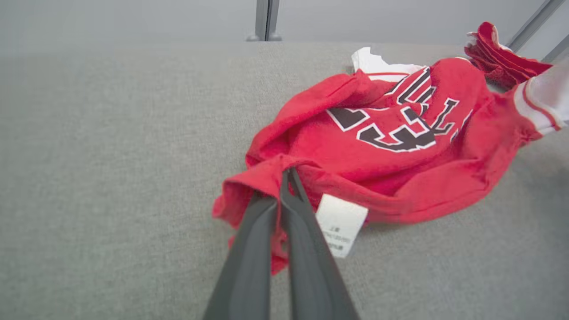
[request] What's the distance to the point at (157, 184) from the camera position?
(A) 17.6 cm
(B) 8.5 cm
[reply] A
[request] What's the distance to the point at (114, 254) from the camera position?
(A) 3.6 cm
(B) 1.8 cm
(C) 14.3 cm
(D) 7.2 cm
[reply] C
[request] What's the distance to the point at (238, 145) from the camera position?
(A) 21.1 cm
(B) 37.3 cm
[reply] A
